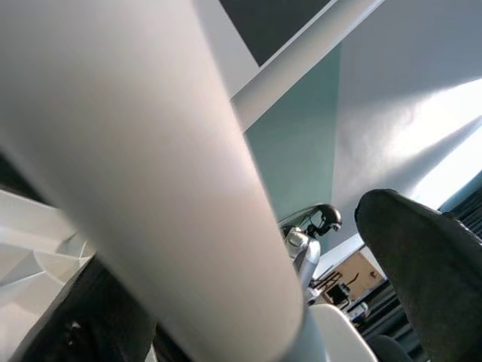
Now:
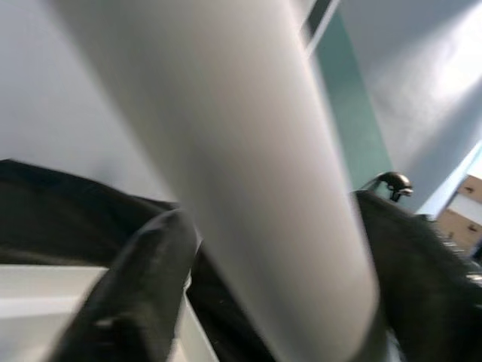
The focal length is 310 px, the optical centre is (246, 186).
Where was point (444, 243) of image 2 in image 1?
on the gripper
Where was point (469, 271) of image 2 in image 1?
on the gripper
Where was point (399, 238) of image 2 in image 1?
on the gripper
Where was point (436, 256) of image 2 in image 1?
on the gripper
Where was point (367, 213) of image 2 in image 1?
on the gripper
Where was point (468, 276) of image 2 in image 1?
on the gripper
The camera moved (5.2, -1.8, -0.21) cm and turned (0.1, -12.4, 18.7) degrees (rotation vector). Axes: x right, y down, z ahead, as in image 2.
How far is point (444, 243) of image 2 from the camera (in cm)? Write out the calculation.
In image 1: it moves with the camera, so can't triangulate
Estimated depth ≈ 6.4 cm
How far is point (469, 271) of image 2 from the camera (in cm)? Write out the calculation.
In image 1: it moves with the camera, so can't triangulate
Estimated depth ≈ 5.8 cm
